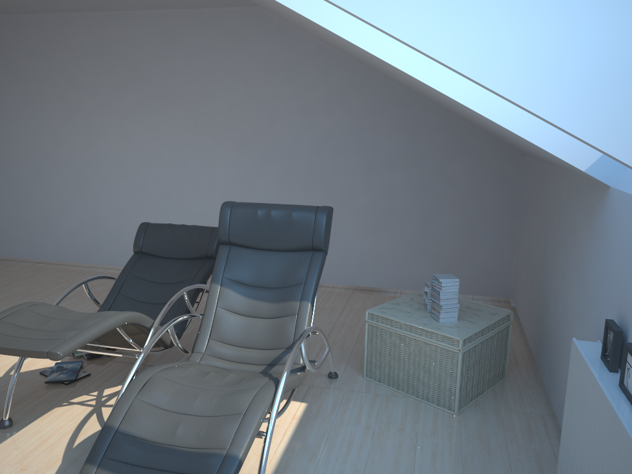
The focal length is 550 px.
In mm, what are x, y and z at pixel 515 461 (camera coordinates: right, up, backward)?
(1079, -1212, -2957)

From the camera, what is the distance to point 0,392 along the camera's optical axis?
3.60 metres

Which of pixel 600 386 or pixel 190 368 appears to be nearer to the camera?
pixel 600 386

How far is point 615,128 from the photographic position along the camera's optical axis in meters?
1.27

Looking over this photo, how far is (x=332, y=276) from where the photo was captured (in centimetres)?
602

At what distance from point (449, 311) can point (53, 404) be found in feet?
8.54

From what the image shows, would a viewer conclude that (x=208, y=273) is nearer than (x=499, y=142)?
Yes

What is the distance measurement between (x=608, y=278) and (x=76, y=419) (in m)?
3.03

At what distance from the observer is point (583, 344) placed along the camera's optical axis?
99.3 inches

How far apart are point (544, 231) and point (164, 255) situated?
9.63ft

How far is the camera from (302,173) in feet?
19.3

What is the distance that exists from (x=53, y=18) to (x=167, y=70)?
1.50 meters

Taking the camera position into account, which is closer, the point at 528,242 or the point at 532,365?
the point at 532,365

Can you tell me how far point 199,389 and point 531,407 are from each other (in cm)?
219

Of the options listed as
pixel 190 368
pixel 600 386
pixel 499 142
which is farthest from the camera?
pixel 499 142

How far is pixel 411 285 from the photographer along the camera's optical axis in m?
5.83

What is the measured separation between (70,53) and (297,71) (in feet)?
8.79

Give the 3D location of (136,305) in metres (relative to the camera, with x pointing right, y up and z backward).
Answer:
(-1.31, -0.50, -3.99)

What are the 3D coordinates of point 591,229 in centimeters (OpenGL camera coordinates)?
(143, 4, -284)

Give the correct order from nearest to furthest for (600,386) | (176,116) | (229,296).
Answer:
(600,386) → (229,296) → (176,116)

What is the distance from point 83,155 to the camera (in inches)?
253

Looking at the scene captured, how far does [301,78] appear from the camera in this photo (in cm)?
567

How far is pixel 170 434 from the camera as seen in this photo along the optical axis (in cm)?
237
